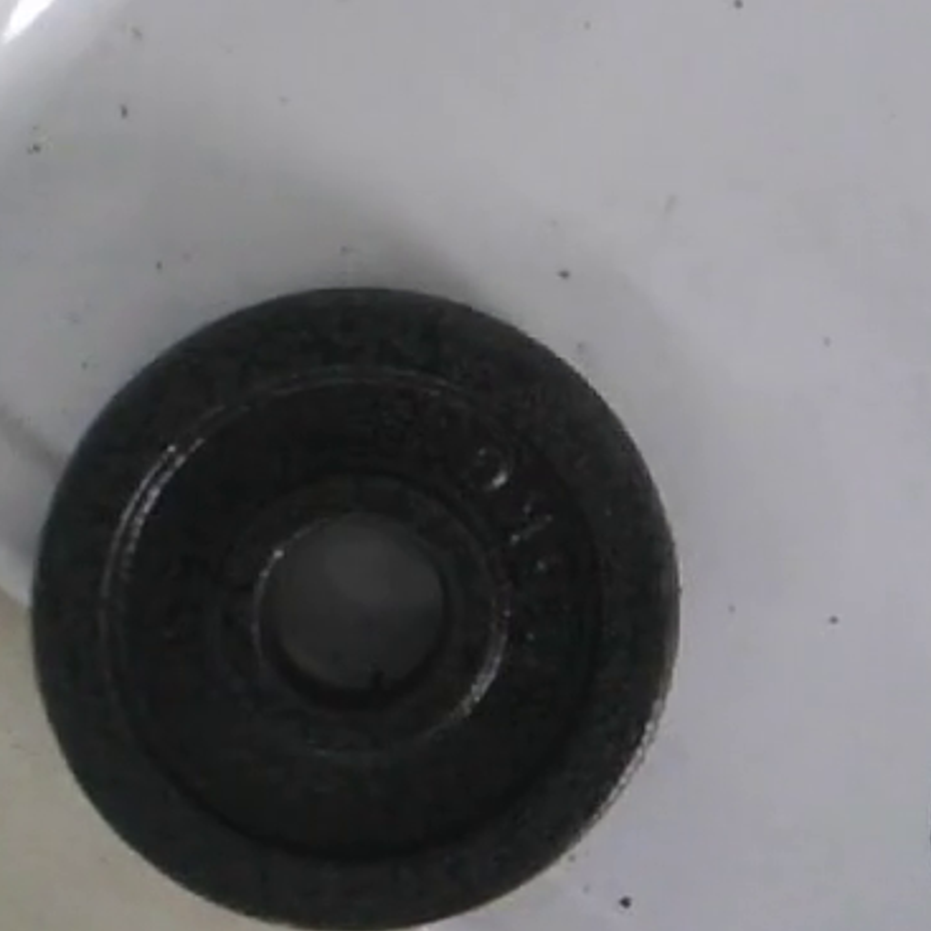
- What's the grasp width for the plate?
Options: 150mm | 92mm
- 92mm
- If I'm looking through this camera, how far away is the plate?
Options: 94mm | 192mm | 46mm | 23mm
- 192mm
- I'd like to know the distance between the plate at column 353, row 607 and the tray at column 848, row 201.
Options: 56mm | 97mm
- 97mm
